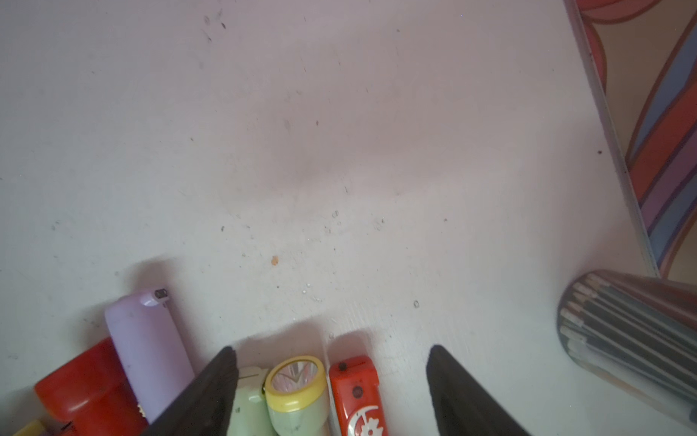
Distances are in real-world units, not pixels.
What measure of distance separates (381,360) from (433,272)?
0.278 feet

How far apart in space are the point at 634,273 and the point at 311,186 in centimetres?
30.4

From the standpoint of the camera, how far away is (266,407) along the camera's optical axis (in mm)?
185

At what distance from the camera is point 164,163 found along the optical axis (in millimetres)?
207

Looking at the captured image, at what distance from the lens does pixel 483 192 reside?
239 millimetres

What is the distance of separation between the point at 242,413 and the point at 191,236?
0.133 metres

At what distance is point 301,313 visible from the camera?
21.5cm

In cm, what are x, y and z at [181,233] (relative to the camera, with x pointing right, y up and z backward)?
(-14.1, -1.2, -20.6)

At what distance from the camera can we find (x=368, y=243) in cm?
22.4

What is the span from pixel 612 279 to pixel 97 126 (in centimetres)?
45.9

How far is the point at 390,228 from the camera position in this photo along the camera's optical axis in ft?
0.744

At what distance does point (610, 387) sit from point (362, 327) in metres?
0.234

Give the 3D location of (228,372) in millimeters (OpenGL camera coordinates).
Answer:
(-41, -48, -84)

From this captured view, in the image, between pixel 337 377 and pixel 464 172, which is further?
pixel 464 172

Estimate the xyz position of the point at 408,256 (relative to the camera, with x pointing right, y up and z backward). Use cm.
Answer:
(5.2, -3.1, -22.8)

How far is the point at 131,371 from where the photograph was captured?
167 mm

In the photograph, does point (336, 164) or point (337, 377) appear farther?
point (336, 164)

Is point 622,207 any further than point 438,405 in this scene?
Yes

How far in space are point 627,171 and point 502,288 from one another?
0.160 m

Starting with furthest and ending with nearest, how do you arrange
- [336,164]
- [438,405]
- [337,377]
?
[336,164] → [337,377] → [438,405]

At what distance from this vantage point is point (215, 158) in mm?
212

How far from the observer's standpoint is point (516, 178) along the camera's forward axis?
0.244 metres

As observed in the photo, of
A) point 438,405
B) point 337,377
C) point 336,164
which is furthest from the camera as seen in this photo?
point 336,164
